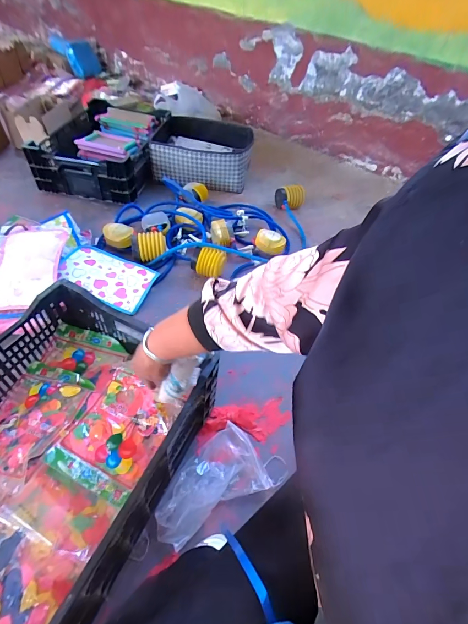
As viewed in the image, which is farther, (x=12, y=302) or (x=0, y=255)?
(x=0, y=255)

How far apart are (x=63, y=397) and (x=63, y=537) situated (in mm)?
245

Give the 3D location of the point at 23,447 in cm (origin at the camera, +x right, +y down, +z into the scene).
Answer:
(-38.8, 25.0, 59.0)

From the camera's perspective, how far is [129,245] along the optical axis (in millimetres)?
1129

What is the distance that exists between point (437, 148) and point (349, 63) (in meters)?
0.572

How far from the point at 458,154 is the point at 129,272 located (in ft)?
3.237

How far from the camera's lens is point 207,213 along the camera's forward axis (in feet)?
4.080

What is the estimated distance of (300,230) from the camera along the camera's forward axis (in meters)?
1.279

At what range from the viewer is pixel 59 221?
114.4 centimetres

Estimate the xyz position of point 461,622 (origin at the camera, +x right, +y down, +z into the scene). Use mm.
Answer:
(89, 121, 125)

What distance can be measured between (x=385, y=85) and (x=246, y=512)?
1.787m

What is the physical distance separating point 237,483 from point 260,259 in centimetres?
68.8

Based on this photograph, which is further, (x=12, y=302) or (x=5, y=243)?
(x=5, y=243)

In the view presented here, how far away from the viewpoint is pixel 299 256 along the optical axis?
350mm

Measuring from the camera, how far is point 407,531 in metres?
0.147

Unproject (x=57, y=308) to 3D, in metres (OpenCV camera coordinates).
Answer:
(-0.402, -0.007, 0.729)

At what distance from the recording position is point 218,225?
115.1 cm

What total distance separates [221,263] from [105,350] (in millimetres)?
458

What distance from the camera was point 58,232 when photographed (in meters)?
1.015

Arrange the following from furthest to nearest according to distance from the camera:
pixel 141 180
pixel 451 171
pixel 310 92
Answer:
pixel 310 92 > pixel 141 180 > pixel 451 171

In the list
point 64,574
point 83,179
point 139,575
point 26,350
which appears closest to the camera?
point 64,574

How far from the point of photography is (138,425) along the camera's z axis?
2.048ft

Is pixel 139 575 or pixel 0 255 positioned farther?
pixel 0 255
